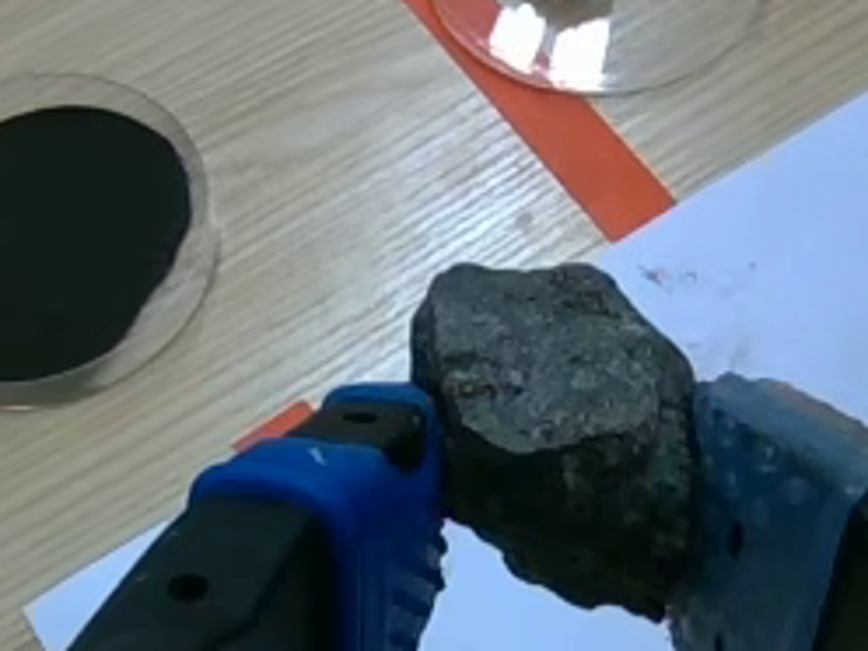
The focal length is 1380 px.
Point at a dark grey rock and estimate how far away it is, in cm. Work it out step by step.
Location: (617, 463)
Edge pixels: (446, 442), (694, 442)
Apparent size = 694 − 446 = 248 px
Real size ≈ 2.4 cm
Depth = focal length × real size ÷ apparent size = 1380 × 2.4 ÷ 248 = 13.4 cm
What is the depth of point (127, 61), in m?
0.356
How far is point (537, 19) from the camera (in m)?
0.353
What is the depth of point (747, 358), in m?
0.310
